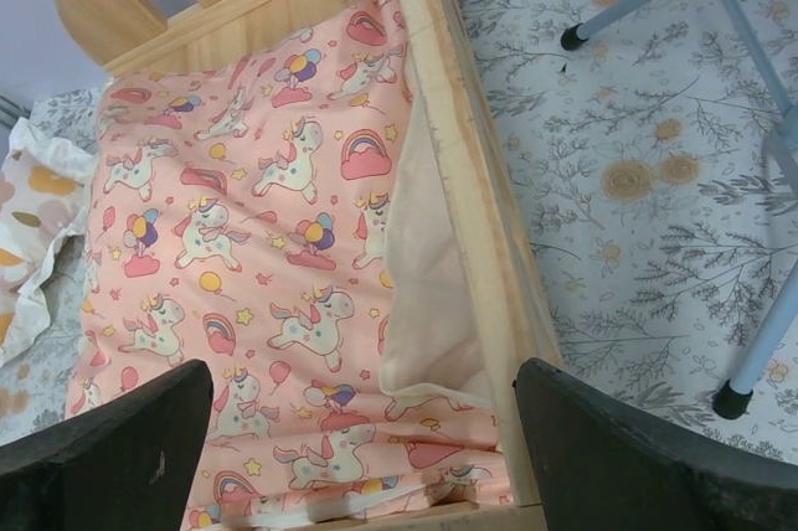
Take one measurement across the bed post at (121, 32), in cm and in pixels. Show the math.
Physical span ≈ 9.1 cm
Opposite edges: (68, 32), (161, 32)
Apparent span = 161 − 68 = 93 px
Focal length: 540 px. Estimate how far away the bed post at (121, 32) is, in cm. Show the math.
Distance = focal length × physical span / apparent span = 540 × 9.1 / 93 = 52.8 cm
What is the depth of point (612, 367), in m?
0.42
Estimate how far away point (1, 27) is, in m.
0.69
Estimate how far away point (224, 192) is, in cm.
37.8
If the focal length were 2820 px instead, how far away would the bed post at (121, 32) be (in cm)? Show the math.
Distance = focal length × physical span / apparent span = 2820 × 9.1 / 93 = 275.9 cm
